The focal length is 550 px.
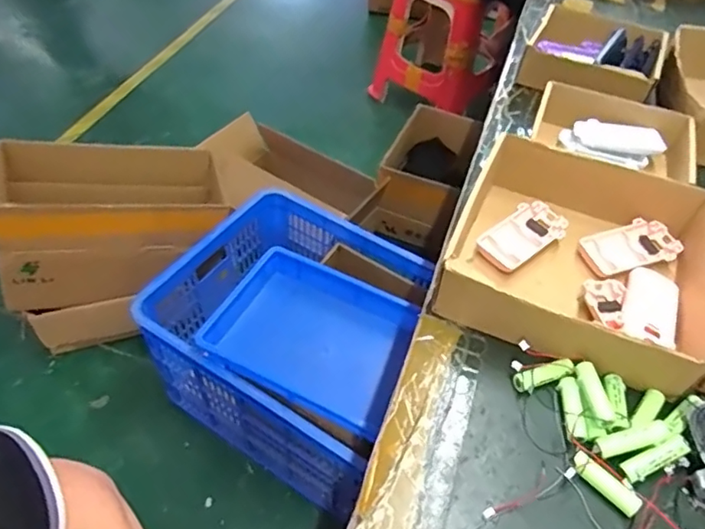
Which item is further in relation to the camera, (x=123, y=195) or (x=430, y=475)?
(x=123, y=195)

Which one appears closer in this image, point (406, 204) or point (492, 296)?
point (492, 296)

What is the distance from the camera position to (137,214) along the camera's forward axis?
1013 millimetres

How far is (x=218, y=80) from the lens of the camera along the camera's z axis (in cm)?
187.1

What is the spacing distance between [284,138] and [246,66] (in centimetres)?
76.9

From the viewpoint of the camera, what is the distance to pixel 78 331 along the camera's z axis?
1.117m

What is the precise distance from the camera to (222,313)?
0.909 meters

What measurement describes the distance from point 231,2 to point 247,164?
1101 millimetres

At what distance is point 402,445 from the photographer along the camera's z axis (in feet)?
1.327

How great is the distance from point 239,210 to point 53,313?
0.414 metres

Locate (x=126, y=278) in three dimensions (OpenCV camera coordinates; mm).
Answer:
(-441, 27, 1072)

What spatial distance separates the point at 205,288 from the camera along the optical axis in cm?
107.8

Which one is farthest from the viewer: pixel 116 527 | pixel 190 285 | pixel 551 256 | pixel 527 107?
pixel 190 285

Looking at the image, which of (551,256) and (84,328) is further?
(84,328)

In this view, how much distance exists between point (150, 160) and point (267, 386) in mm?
569

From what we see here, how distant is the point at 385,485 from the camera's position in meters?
0.388

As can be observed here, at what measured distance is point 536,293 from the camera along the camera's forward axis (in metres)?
0.509

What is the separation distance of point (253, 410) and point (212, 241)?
32.7 cm

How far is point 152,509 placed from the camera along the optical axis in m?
0.996

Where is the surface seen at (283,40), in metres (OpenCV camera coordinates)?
(-0.262, -0.855, 2.092)

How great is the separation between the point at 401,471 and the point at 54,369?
99.1 centimetres

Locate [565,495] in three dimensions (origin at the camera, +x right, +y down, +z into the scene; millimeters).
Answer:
(150, 163, 385)

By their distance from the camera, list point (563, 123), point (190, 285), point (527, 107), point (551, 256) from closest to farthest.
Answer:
point (551, 256) < point (563, 123) < point (527, 107) < point (190, 285)
